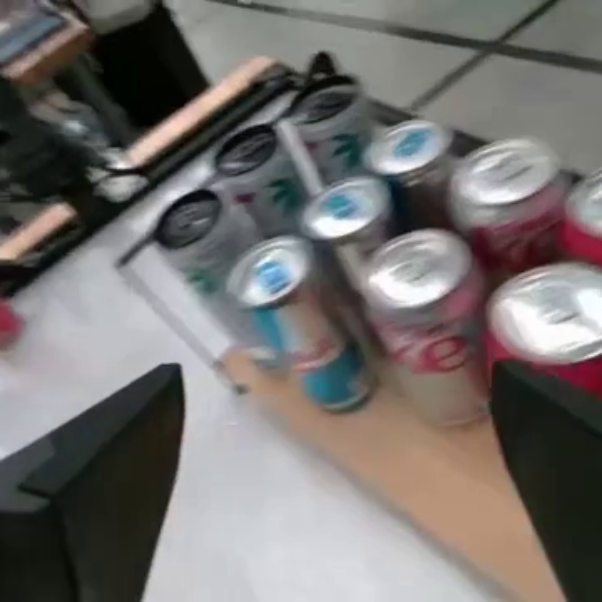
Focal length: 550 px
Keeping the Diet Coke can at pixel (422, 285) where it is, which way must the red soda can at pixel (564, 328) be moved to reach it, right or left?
Left

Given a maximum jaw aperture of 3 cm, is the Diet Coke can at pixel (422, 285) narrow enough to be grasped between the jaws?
No

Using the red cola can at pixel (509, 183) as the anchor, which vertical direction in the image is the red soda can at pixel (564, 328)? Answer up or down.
Down

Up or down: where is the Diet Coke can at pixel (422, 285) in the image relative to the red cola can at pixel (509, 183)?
Down

